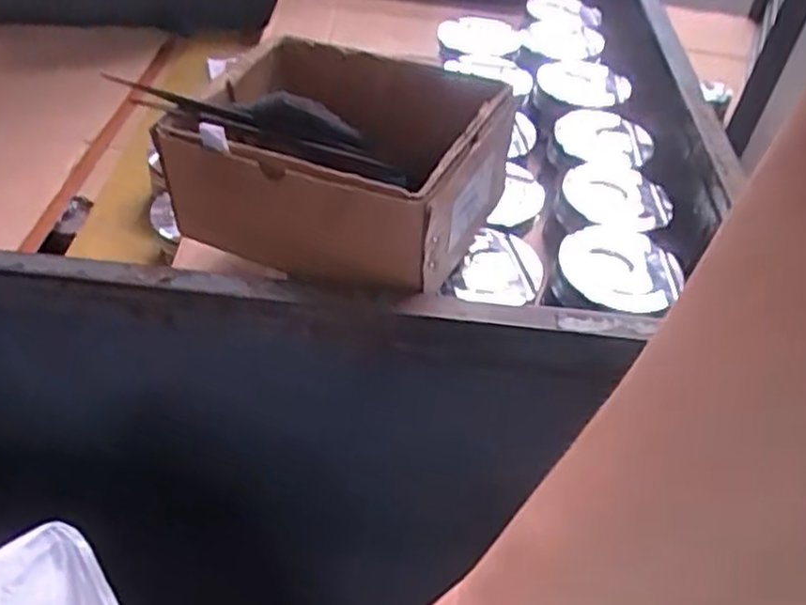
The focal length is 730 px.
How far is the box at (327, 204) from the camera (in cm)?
50.8
